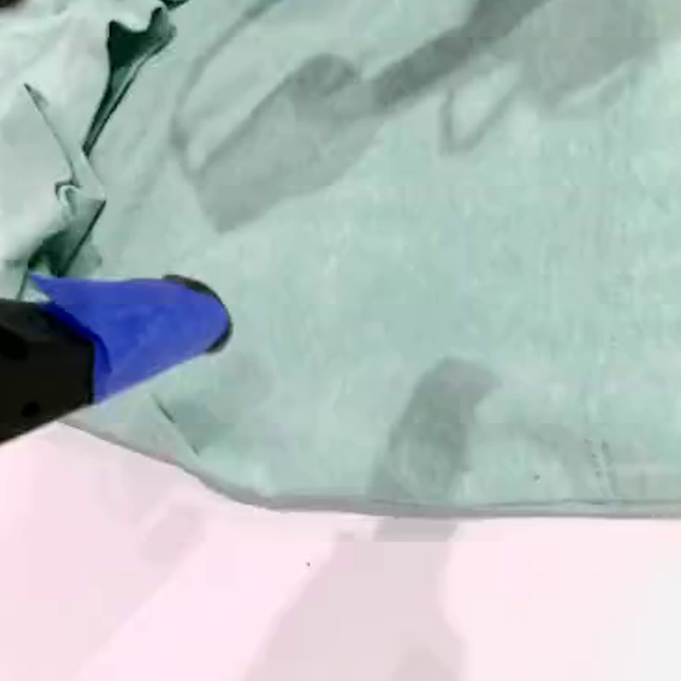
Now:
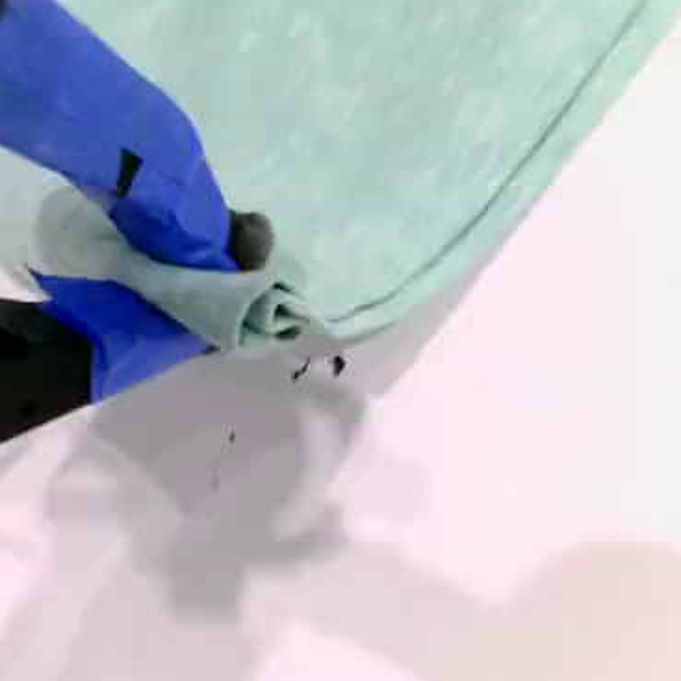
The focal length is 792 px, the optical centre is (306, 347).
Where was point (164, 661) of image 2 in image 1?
out of view
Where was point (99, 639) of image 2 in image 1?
out of view
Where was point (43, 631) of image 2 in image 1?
out of view
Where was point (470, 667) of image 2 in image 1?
out of view
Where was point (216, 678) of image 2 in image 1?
out of view
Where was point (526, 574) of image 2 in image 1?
out of view
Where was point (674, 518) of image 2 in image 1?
out of view
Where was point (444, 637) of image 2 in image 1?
out of view
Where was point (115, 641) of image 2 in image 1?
out of view
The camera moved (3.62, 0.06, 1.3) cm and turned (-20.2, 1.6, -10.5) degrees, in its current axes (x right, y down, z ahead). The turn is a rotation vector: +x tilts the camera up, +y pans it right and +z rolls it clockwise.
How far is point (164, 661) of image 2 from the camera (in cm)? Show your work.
Match in image 1: out of view, so can't triangulate
Depth by eye ≈ 15.7 cm
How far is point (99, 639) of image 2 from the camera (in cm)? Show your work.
Match in image 1: out of view, so can't triangulate
Depth by eye ≈ 16.5 cm
